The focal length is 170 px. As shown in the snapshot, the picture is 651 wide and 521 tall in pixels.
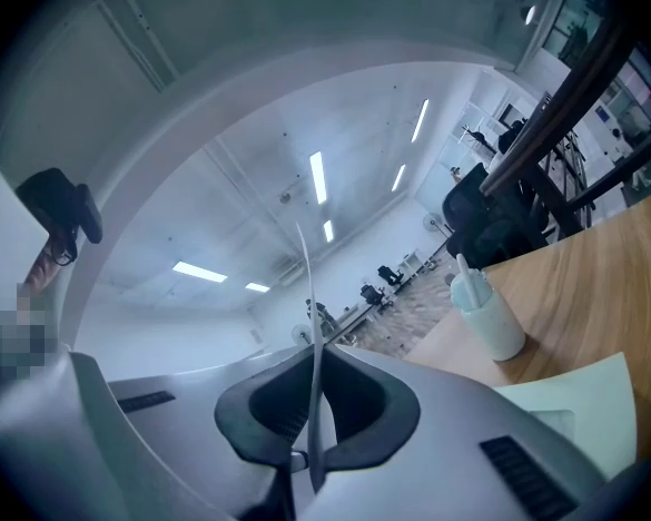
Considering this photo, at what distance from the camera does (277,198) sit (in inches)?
125.95

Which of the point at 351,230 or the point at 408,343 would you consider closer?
the point at 408,343

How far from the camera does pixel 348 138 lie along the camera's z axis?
3.075m

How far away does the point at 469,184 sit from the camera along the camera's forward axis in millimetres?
524

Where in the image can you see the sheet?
[316,381]

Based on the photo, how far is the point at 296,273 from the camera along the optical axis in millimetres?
5448

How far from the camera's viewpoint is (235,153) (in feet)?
6.717

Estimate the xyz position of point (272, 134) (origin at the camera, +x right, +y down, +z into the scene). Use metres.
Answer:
(-0.824, -1.947, 2.180)

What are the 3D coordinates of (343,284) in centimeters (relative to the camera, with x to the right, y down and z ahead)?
(56.0, 75.7, 524.9)

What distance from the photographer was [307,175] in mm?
3192

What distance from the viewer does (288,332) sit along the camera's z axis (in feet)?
16.427

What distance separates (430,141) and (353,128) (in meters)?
2.810

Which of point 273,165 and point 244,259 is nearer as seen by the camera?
point 273,165

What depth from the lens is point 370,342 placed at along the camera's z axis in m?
3.269

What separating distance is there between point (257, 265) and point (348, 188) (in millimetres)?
3172

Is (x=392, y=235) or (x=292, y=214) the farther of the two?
(x=392, y=235)

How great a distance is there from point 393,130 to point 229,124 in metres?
4.341

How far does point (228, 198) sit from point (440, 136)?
542.2 cm
